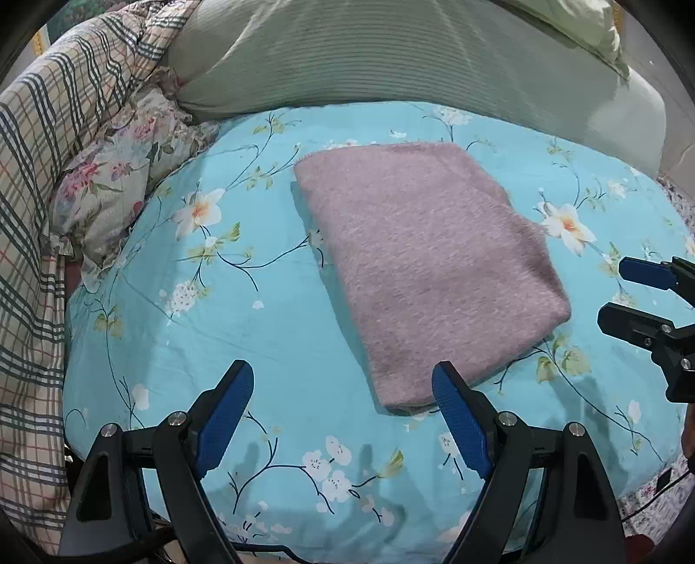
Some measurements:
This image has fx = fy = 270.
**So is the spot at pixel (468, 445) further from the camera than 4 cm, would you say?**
yes

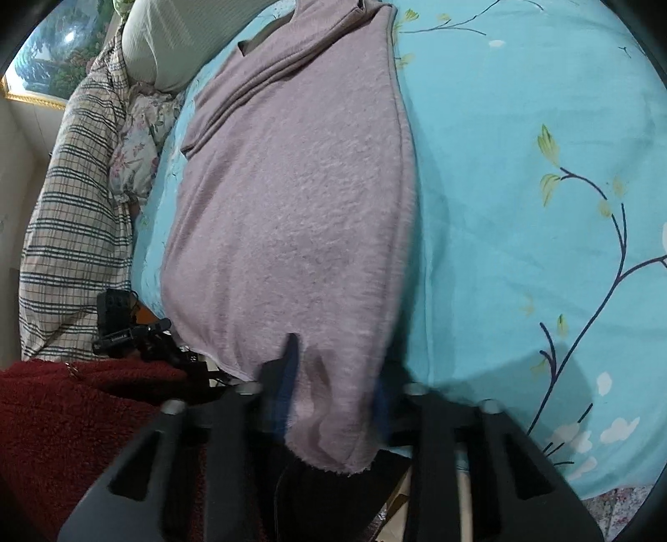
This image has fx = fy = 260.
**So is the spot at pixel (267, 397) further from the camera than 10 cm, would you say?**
no

